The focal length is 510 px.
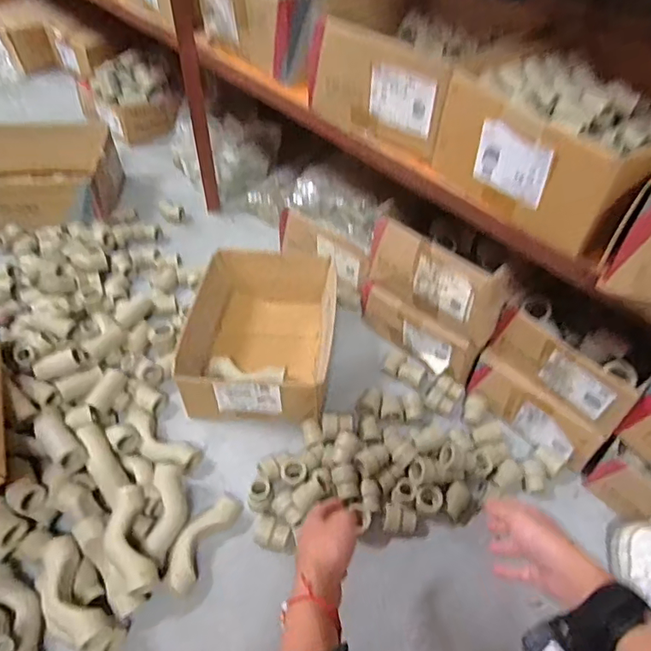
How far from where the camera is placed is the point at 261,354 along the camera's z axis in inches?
34.14

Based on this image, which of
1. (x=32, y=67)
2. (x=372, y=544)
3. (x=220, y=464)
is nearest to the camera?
(x=372, y=544)

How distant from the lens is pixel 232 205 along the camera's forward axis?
3.726 feet

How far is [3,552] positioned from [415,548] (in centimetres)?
48.7

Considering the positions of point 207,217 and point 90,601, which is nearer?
point 90,601

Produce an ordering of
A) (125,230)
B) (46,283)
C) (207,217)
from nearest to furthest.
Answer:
(46,283), (125,230), (207,217)

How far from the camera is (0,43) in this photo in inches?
55.81

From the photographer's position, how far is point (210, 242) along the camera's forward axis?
107.3 cm

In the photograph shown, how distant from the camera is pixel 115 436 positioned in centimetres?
70.2

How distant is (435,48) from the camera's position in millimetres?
693

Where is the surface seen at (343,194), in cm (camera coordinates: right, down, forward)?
(3.3, -22.6, 86.9)

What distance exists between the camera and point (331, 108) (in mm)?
687

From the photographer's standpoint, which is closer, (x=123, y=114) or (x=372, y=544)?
(x=372, y=544)

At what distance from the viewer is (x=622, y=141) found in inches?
21.23

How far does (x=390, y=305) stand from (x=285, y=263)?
20.4cm

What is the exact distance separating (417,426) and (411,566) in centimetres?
18.9

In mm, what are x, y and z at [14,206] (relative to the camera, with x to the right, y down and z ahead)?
(-582, -225, 989)

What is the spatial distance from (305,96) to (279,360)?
41.6cm

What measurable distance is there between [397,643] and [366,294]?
50.2 cm

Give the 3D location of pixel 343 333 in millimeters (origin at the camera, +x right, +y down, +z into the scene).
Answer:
(37, 14, 957)

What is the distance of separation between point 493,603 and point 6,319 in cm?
82.2

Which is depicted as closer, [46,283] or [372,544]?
[372,544]

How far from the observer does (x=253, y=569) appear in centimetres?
62.2
